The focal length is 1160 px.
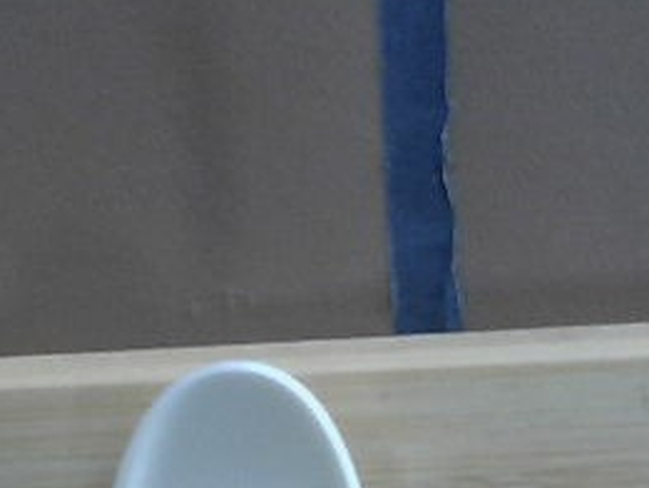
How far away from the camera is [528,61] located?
0.17m

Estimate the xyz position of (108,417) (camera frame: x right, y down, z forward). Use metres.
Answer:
(-0.028, 0.022, 0.146)

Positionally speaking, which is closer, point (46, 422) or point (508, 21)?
point (46, 422)

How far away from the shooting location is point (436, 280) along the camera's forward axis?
0.17m

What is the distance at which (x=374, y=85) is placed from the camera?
0.16m

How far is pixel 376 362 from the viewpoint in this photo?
0.493ft

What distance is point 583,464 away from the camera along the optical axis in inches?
6.01

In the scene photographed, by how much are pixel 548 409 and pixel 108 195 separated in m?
0.07

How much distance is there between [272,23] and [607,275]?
0.06 meters

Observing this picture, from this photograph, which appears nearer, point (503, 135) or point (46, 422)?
point (46, 422)

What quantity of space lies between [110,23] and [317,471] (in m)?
0.07

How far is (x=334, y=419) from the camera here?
0.488ft

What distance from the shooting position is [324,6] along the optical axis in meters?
0.16

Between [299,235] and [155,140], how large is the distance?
0.079 ft

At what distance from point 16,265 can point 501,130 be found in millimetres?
70

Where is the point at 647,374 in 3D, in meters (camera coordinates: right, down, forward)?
(0.041, 0.017, 0.153)

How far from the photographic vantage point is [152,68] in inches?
6.26

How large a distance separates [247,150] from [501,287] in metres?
0.04

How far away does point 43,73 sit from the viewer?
0.516ft

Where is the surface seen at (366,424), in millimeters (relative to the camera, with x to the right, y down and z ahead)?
(5, 23, 149)
